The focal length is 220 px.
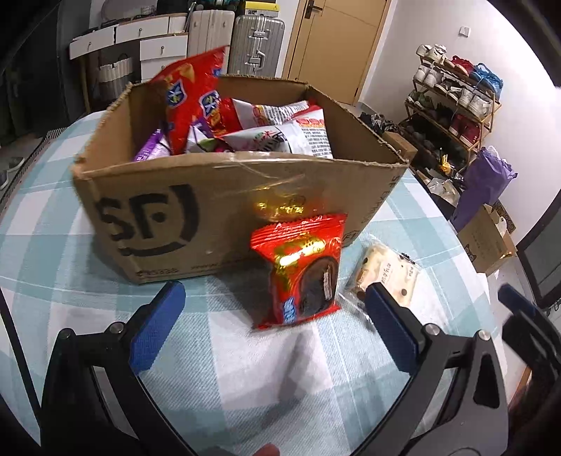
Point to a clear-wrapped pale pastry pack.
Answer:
[386, 274]

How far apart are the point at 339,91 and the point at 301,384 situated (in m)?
2.884

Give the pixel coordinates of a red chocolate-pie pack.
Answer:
[302, 274]

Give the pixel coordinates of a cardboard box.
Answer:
(196, 207)

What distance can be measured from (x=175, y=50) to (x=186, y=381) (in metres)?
1.931

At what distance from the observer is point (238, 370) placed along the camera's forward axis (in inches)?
5.63

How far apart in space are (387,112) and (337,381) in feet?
9.151

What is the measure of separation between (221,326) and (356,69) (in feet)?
9.494

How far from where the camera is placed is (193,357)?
0.140 m

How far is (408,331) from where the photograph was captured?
0.066 metres

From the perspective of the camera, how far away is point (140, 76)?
4.233ft

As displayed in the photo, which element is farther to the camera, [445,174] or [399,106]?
[399,106]

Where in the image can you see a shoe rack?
[452,112]

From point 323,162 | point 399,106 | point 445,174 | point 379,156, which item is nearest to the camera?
point 323,162

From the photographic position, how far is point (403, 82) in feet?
5.773

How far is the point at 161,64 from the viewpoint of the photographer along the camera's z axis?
1.215 metres

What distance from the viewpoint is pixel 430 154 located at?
1.371m

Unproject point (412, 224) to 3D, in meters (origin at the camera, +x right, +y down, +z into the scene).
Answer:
(0.214, 0.002, 0.292)

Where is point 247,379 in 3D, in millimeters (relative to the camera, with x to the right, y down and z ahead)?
(-23, 125, 139)

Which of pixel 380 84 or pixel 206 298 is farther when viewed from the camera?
pixel 380 84

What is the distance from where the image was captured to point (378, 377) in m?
0.149
